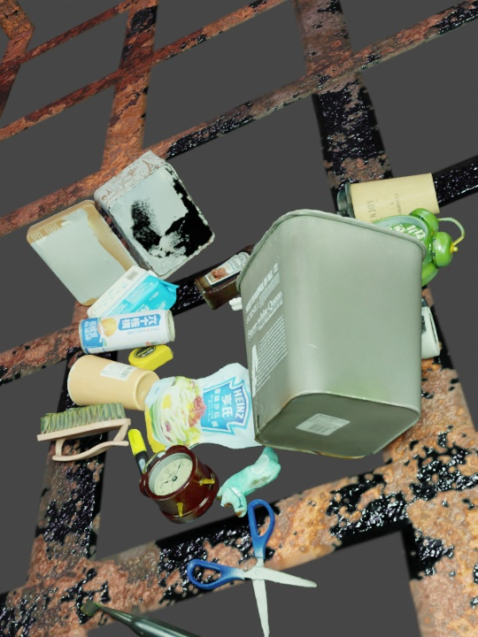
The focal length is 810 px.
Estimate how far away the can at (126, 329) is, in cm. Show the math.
Edges: (78, 337), (174, 324)
Physical span across the line of sight ≈ 14.5 cm
Apparent span = √((174 − 78)² + (337 − 324)²) = 97 px
Depth = focal length × physical span / apparent span = 810 × 14.5 / 97 = 121.1 cm
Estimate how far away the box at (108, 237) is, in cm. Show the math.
Edges: (56, 276), (187, 190)
Physical span across the line of sight ≈ 26.5 cm
Apparent span = √((187 − 56)² + (276 − 190)²) = 157 px
Depth = focal length × physical span / apparent span = 810 × 26.5 / 157 = 136.7 cm
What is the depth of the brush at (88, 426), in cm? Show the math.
Edges: (38, 440), (130, 419)
Physical span across the line of sight ≈ 13.3 cm
Apparent span = √((130 − 38)² + (440 − 419)²) = 94 px
Depth = focal length × physical span / apparent span = 810 × 13.3 / 94 = 114.6 cm
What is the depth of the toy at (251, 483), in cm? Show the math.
Edges: (272, 449), (223, 506)
Physical span across the line of sight ≈ 9.1 cm
Apparent span = √((272 − 223)² + (506 − 449)²) = 75 px
Depth = focal length × physical span / apparent span = 810 × 9.1 / 75 = 98.3 cm
